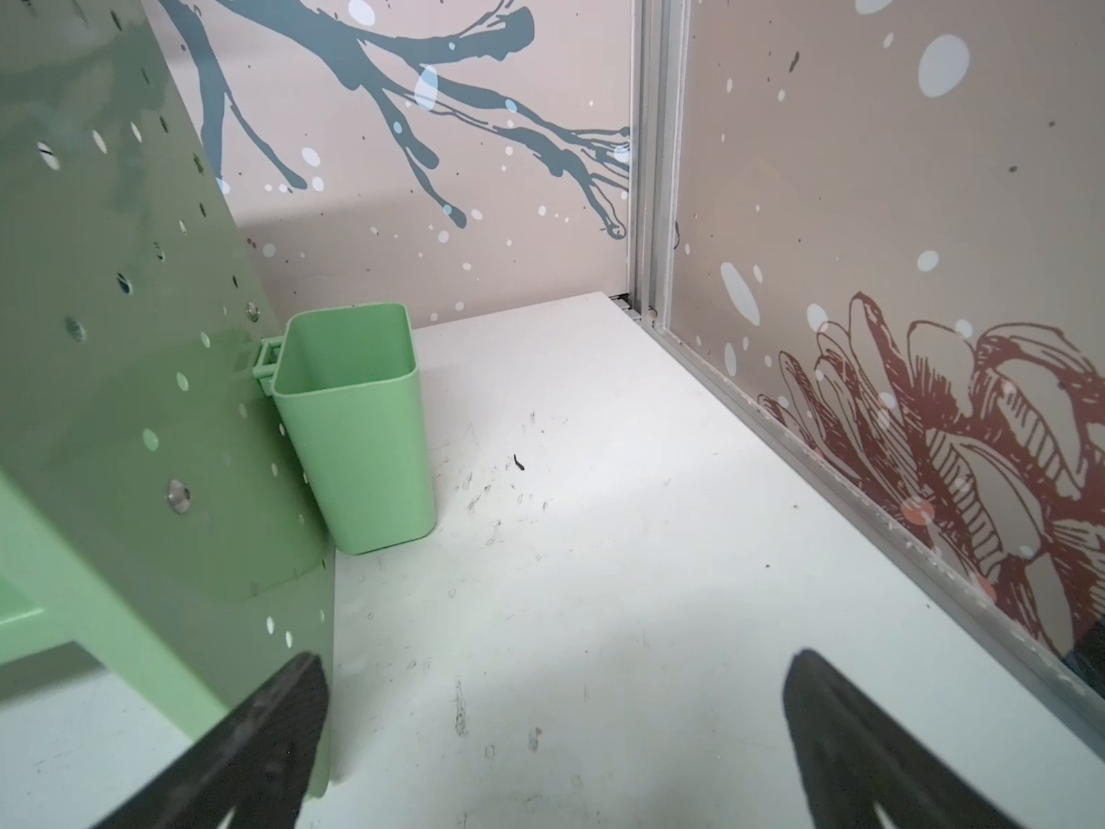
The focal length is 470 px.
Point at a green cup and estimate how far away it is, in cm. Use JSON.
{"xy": [356, 430], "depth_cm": 20.9}
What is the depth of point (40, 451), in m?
0.09
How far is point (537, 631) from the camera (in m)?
0.22
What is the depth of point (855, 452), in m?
0.33
